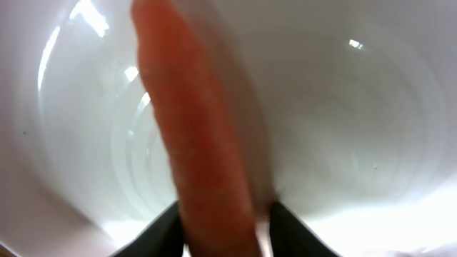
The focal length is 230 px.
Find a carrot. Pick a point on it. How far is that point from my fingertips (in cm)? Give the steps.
Where the fingertips would meet: at (226, 211), depth ≈ 9.5 cm
Carrot: at (181, 83), depth ≈ 6.6 cm
Ahead = object depth - fingertip depth = 6.6 - 9.5 = -2.9 cm
Right of the fingertips ≈ -1.3 cm
Down from the fingertips ≈ -4.7 cm
Distance = √(ahead² + right² + down²) = √((-2.9)² + (-1.3)² + (-4.7)²) = 5.7 cm
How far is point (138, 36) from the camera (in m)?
0.061
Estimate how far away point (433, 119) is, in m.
0.068
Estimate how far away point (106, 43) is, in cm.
6.2
